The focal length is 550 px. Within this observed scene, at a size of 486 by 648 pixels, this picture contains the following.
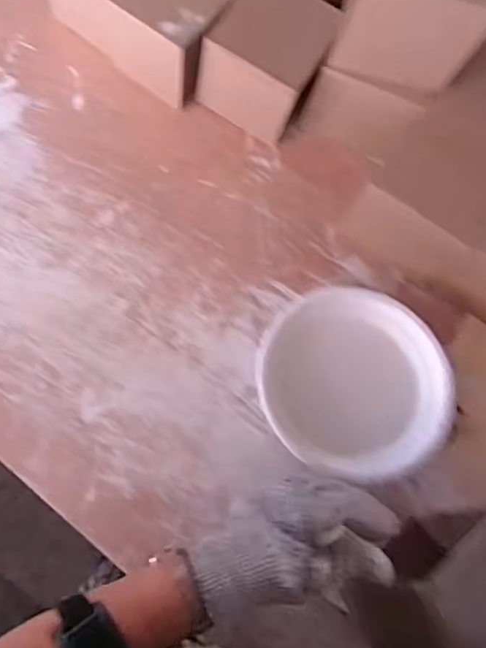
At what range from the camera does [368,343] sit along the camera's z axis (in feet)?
1.854

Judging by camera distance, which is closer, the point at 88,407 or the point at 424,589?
the point at 424,589

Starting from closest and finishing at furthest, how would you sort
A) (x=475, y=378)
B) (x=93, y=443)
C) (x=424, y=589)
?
1. (x=424, y=589)
2. (x=93, y=443)
3. (x=475, y=378)

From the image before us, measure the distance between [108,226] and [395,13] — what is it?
1.145 feet

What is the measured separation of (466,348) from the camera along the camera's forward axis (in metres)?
0.650

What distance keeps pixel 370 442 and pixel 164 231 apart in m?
0.297

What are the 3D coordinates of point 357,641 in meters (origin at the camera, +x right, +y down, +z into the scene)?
(0.090, 0.264, 0.523)

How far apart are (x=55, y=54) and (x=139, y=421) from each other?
1.521ft

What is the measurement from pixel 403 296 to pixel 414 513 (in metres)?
0.211

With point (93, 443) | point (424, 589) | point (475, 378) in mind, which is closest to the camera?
point (424, 589)

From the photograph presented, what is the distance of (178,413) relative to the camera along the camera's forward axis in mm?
566

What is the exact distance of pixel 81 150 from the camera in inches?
24.08

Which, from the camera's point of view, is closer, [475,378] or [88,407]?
[88,407]

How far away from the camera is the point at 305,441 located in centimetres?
54.5

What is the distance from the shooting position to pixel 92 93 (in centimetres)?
63.4

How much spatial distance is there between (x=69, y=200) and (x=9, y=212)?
70 millimetres

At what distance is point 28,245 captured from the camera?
58.2 centimetres

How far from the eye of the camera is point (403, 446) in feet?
1.787

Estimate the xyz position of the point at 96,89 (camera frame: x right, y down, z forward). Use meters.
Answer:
(-0.182, -0.291, 0.636)

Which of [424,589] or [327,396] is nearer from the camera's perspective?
[424,589]

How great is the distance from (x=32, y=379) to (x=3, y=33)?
448 mm

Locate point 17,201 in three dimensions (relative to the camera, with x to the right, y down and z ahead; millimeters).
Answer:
(-260, -141, 591)

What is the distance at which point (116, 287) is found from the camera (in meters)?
0.581
